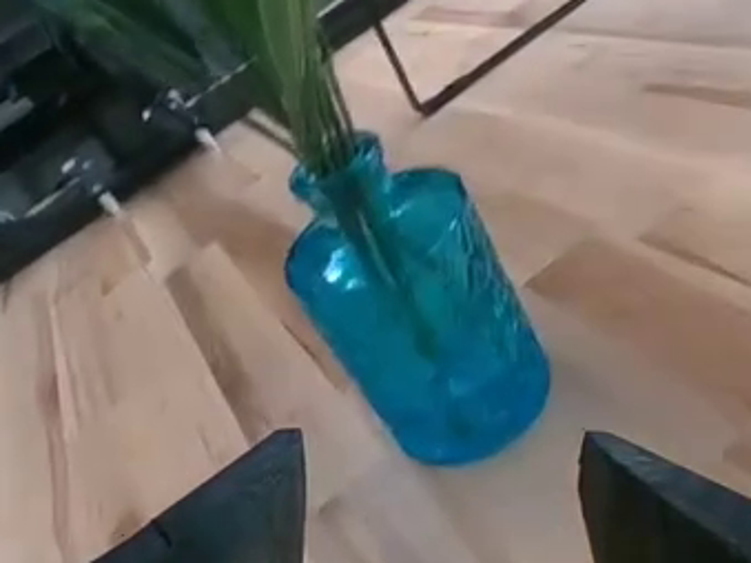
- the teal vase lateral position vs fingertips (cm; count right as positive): -0.8
